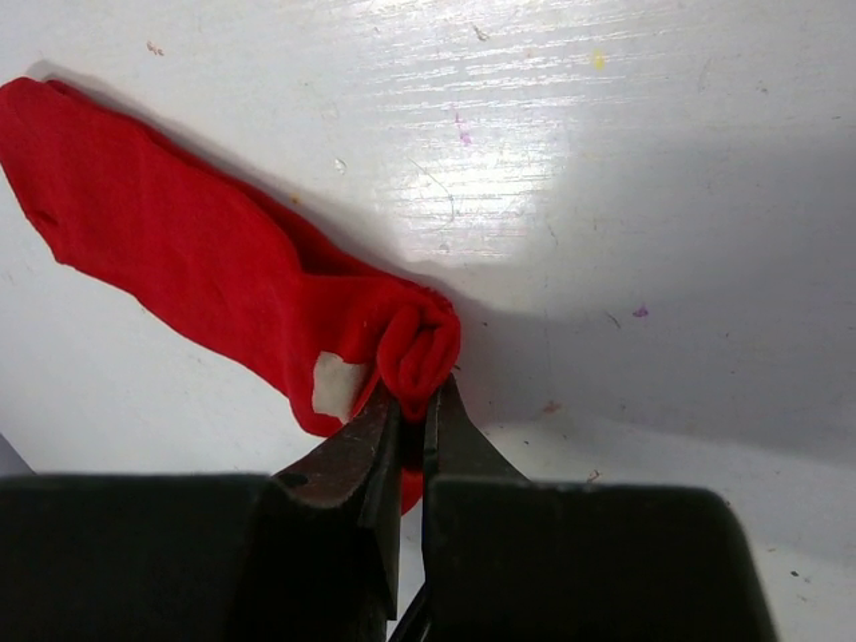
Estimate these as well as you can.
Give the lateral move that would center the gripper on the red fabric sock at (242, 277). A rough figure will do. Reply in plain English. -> The lateral move that lines the hand up with the red fabric sock at (242, 277) is 6 centimeters left.
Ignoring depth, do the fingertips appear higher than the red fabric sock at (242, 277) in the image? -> No.
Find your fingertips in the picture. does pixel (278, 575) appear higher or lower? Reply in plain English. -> In the picture, pixel (278, 575) appears lower than the fingertips.
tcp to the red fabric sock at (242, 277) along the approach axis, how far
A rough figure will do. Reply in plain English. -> The approach depth from the fingertips to the red fabric sock at (242, 277) is about 3 centimeters.
